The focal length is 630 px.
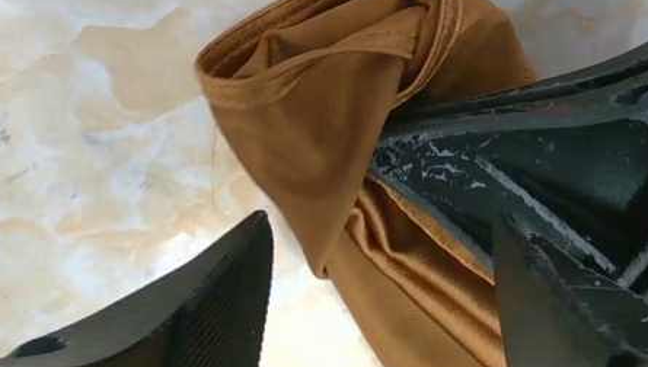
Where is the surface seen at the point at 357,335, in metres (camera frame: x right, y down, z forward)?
(0.012, 0.054, 0.227)

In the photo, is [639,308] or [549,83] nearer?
[639,308]

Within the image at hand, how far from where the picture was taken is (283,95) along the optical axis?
161 millimetres

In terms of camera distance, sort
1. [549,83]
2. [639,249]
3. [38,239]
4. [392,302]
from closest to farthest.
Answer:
[639,249], [549,83], [38,239], [392,302]

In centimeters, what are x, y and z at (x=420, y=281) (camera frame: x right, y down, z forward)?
(3.2, 3.2, 20.8)

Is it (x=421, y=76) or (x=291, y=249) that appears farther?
(x=291, y=249)

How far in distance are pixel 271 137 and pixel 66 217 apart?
7.0 cm

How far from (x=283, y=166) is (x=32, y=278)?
85 mm

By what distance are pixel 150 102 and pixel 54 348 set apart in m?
0.120

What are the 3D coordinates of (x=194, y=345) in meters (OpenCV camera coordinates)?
(-0.017, 0.022, 0.089)

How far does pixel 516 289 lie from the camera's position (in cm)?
11.8

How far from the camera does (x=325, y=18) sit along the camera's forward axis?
0.574ft

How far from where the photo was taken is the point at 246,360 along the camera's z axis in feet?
0.395

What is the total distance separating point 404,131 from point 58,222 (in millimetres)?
105

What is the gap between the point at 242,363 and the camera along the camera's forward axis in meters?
0.117

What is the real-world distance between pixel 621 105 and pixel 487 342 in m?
0.109

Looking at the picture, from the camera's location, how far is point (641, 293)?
0.143 metres

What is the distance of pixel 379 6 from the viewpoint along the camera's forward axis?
6.80 inches

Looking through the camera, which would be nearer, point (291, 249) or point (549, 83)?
point (549, 83)

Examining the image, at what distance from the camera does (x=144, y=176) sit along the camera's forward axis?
194mm

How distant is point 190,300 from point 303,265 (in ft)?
0.392

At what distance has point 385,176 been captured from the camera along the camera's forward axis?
182 mm

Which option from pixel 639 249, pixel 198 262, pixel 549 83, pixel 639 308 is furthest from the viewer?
pixel 549 83
